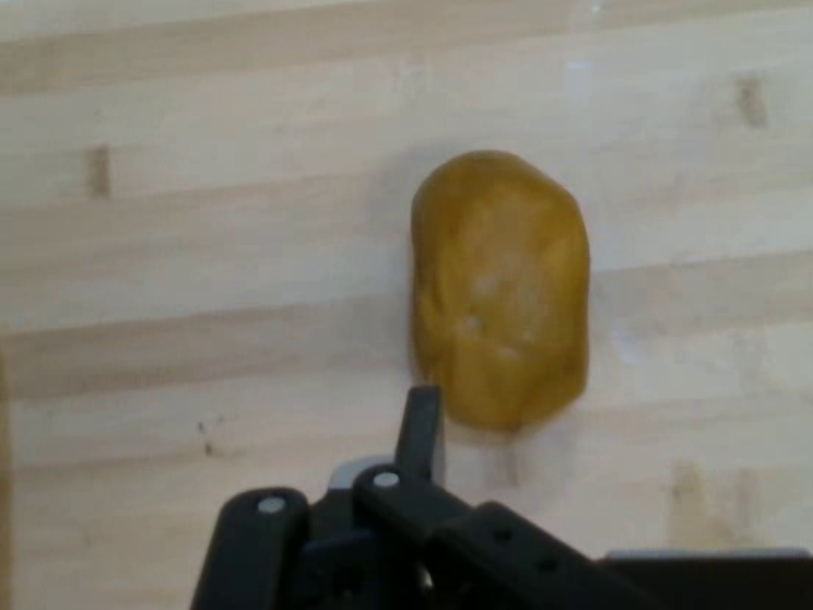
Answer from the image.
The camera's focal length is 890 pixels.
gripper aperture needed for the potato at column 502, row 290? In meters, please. I'd put it at 0.055 m.
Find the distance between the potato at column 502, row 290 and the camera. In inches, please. I'd estimate 10.5 in.
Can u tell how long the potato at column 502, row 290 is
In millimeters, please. Around 92 mm long.
